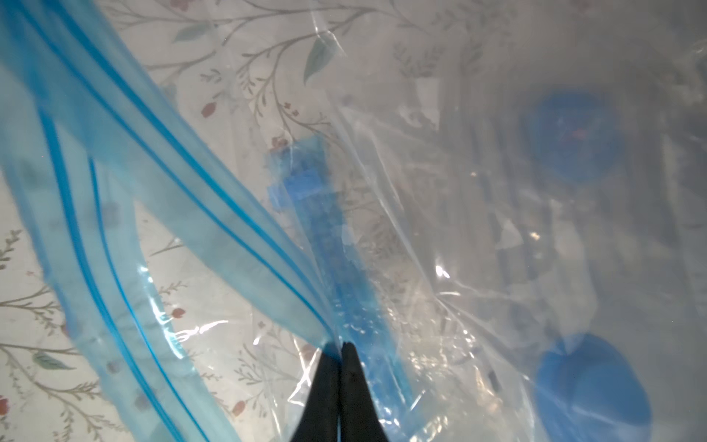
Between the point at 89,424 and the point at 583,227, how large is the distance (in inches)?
12.22

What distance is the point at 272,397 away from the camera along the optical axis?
14.1cm

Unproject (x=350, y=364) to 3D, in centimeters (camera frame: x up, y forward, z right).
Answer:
(-4.3, 7.7, 0.2)

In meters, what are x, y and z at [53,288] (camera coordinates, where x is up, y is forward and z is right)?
(-0.037, 0.138, -0.162)

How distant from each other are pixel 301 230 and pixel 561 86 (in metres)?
0.198

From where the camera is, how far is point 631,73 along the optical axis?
0.172 metres

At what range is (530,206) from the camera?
0.522ft

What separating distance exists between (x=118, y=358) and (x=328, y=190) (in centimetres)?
14.7

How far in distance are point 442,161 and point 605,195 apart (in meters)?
0.111

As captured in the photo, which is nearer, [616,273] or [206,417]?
[206,417]

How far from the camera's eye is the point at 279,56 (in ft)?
0.516

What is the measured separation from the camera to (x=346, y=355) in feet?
0.265

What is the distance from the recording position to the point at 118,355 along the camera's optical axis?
0.452 feet

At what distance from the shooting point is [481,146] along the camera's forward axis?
161mm

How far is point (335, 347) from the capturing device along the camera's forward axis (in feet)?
0.299
